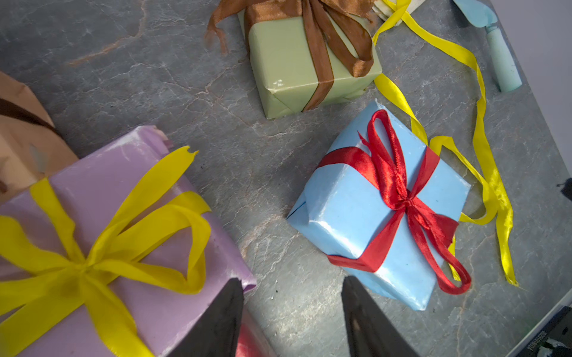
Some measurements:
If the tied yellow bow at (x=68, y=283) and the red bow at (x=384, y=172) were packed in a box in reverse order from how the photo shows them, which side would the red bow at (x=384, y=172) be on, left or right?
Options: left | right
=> left
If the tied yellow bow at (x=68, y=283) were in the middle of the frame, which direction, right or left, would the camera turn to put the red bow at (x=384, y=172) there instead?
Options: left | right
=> right
